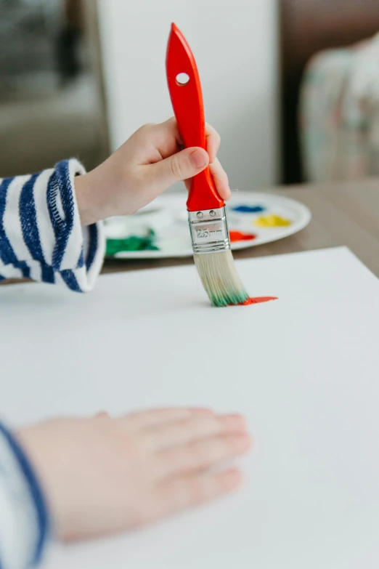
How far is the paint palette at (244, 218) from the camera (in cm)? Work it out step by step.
Endpoints: (104, 227), (310, 220)
True span ≈ 26.0 cm
Span in pixels = √((310 − 104)² + (227 − 220)²) = 206 px
Focal length ≈ 620 px
Distance = focal length × true span ÷ span in pixels = 620 × 26.0 ÷ 206 = 78.3 cm
